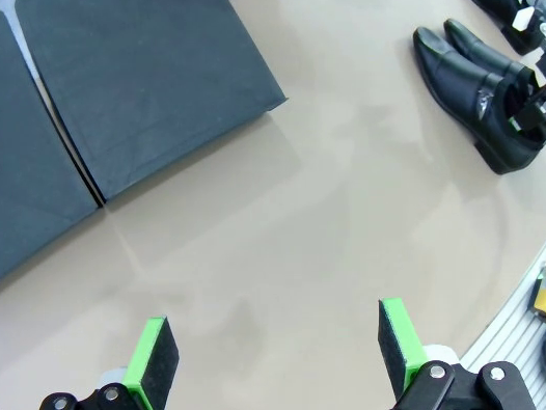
The surface at (309, 292) or the surface at (380, 172), farther from camera? Reply in plain English.
Answer:
My answer is the surface at (380, 172).
What's the length of the vector from the surface at (271, 322) to the surface at (273, 339)? Reply in plain English.
Answer:
Just about 1.9 centimetres.
Need to know the nearer one: the surface at (45, 11) or the surface at (436, 301). Reply in plain English.
Answer:
The surface at (45, 11), I think.
How far apart, point to point, are the surface at (380, 172) and the surface at (45, 11)? Reply in plain English.
Answer:
Straight line: 43.5 centimetres.
the depth at the surface at (146, 279)? Reply in plain English.
Answer:
The camera is 37.0 centimetres from the surface at (146, 279).
distance from camera to the surface at (271, 322)? Reply in plain English.
Answer:
The camera is 39.0 centimetres from the surface at (271, 322).
I want to know how far the surface at (436, 301) is from the surface at (146, 279). Reply in plain English.
Answer:
Straight line: 35.2 centimetres.
